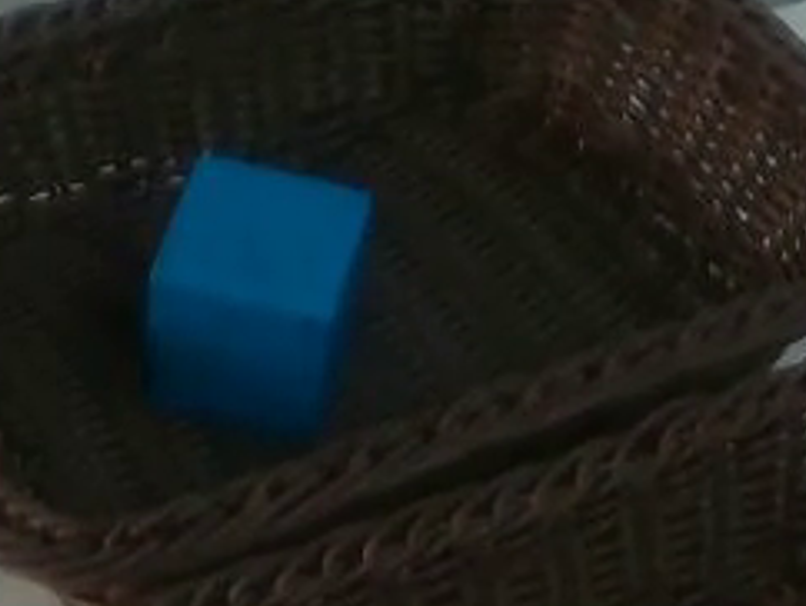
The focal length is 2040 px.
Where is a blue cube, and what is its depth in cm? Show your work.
Position in the image: (258, 264)
Opposite edges: (220, 420), (282, 171)
Apparent span = sqrt((282 - 220)^2 + (420 - 171)^2) = 257 px
True span: about 6.9 cm
Distance from the camera = focal length * true span / apparent span = 2040 * 6.9 / 257 = 54.8 cm
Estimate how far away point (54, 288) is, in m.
0.598
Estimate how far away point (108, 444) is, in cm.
56.0
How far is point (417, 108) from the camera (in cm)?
65.3
